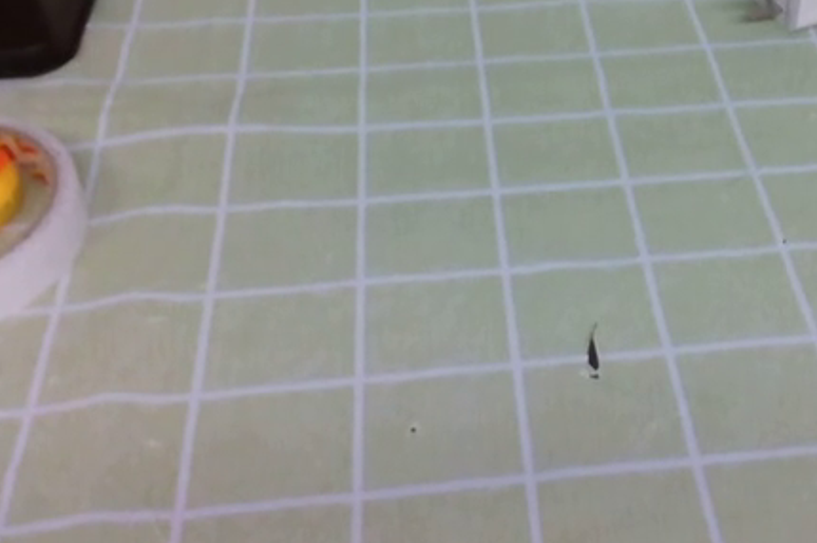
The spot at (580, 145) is 0.0 cm above the tabletop.
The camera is 28.5 cm above the tabletop.
